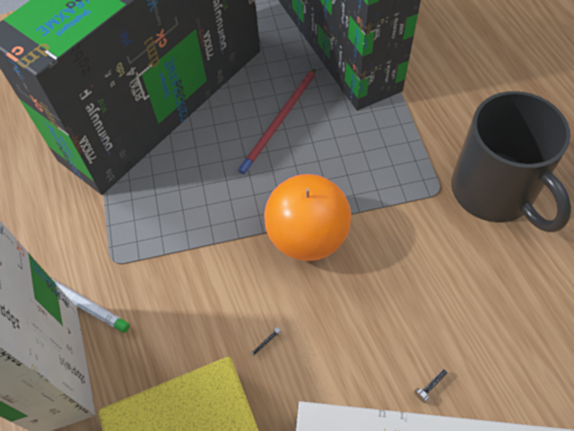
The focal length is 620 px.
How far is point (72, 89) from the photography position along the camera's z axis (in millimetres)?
454

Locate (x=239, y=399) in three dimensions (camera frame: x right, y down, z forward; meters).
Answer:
(-0.033, 0.128, 0.434)

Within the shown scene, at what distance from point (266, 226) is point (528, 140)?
0.237m

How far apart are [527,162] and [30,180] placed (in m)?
0.448

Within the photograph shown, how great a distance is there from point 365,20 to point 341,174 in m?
0.135

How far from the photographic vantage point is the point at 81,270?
20.61 inches

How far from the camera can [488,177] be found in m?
0.487

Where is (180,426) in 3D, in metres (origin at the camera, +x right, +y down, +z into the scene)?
(-0.073, 0.144, 0.426)

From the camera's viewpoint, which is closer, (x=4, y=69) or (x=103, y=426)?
(x=103, y=426)

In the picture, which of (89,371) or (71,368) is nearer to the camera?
(71,368)

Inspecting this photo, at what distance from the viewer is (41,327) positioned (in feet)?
1.308

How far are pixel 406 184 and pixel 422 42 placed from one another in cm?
17.6

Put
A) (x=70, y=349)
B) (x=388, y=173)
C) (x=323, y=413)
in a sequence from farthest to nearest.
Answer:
(x=388, y=173), (x=70, y=349), (x=323, y=413)

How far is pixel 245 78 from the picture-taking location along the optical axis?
619mm

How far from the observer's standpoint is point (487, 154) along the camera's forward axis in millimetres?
470

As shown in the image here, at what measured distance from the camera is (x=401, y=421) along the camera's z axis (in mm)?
411

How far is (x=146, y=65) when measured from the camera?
1.661 ft
